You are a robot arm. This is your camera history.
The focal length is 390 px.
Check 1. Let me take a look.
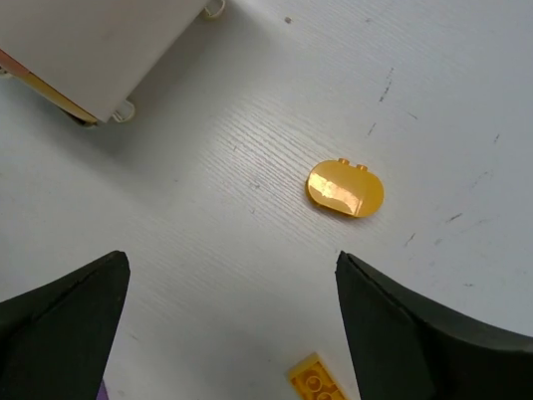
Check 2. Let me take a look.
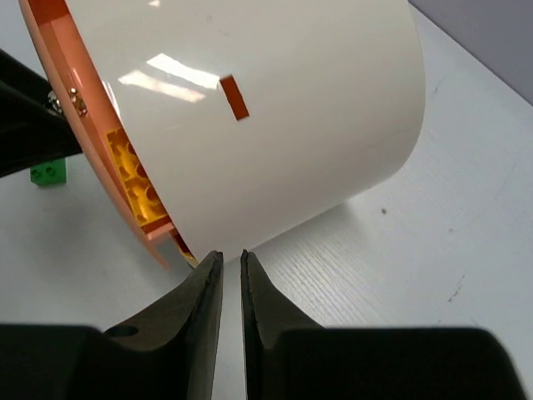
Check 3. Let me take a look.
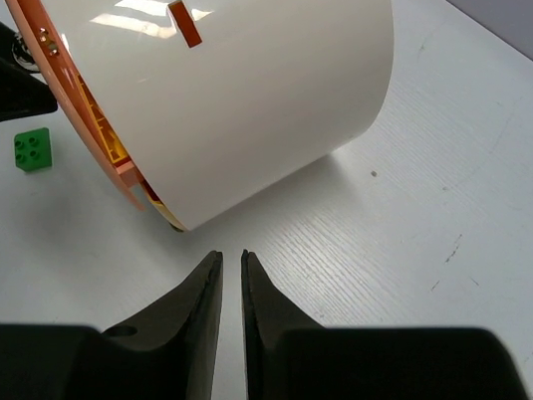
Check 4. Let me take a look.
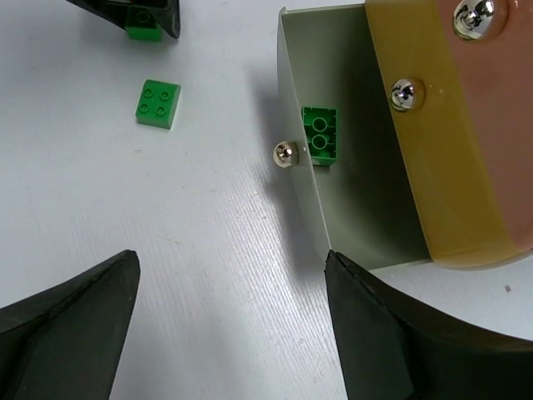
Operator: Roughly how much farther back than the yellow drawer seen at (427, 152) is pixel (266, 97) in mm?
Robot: 153
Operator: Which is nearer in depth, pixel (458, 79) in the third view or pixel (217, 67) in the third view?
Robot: pixel (217, 67) in the third view
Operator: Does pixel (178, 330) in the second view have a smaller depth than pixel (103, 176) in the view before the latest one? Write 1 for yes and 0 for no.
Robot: 1
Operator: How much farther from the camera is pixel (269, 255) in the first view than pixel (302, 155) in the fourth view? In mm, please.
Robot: 48
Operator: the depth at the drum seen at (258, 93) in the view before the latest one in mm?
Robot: 215
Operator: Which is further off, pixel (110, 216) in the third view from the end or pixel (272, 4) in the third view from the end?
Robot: pixel (110, 216) in the third view from the end
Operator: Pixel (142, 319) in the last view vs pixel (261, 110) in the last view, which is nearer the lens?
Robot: pixel (142, 319) in the last view
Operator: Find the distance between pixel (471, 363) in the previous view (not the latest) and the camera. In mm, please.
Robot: 32
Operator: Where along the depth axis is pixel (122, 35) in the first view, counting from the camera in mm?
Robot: 243
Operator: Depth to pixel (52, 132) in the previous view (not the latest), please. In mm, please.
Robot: 445
